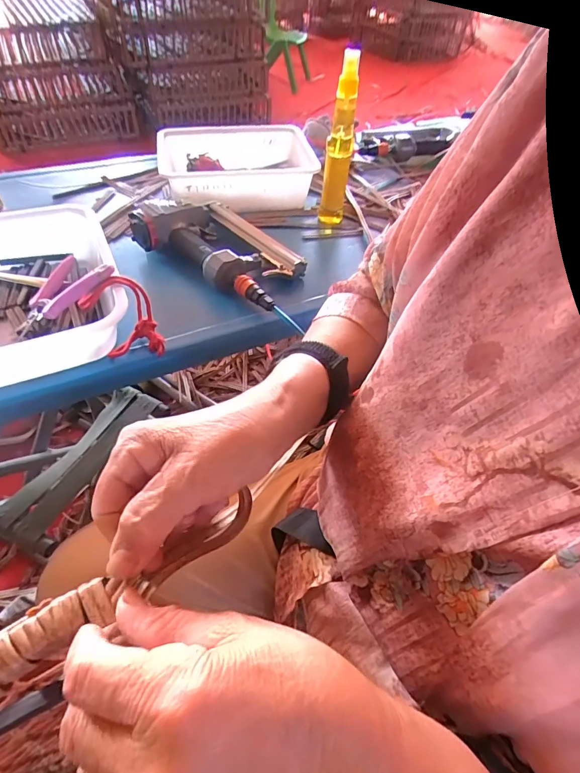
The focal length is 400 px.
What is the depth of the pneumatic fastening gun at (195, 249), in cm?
59.1
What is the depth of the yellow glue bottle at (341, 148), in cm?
65.1
